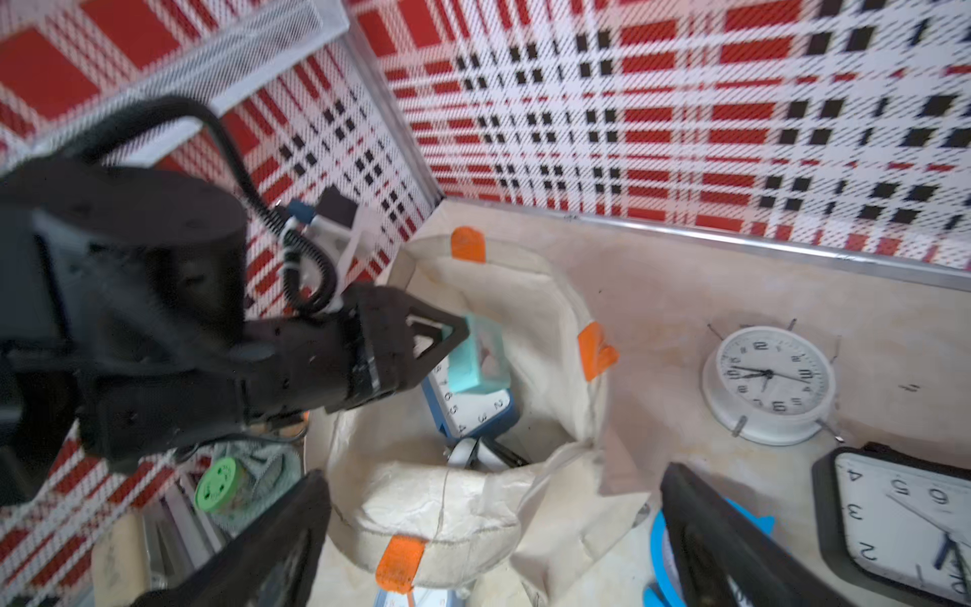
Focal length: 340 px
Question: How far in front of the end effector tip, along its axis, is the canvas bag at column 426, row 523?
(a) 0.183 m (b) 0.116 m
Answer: (b) 0.116 m

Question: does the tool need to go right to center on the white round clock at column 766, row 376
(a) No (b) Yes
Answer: (b) Yes

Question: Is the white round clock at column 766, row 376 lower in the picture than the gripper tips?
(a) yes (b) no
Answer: (b) no

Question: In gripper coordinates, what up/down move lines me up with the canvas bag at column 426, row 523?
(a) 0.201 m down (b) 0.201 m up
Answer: (a) 0.201 m down

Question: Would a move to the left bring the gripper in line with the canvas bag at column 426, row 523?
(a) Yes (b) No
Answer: (a) Yes

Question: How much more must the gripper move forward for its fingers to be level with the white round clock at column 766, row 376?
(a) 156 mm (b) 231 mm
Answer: (b) 231 mm

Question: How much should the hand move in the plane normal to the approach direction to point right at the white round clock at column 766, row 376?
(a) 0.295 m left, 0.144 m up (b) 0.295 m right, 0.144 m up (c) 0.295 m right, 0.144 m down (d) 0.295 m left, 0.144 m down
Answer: (c) 0.295 m right, 0.144 m down

